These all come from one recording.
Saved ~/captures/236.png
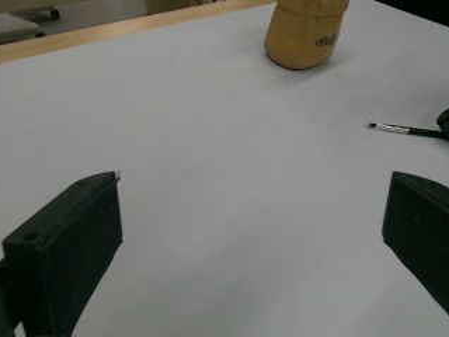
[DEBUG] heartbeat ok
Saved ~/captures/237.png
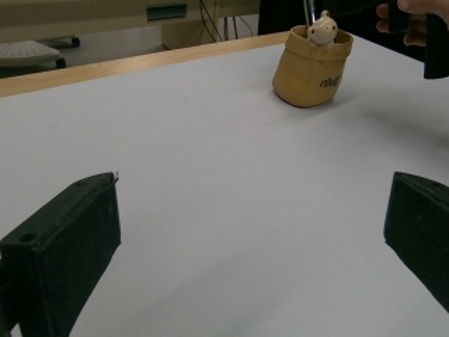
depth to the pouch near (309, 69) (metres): 0.345
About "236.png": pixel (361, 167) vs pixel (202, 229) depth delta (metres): 0.051
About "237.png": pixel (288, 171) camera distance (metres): 0.283
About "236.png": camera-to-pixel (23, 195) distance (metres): 0.202
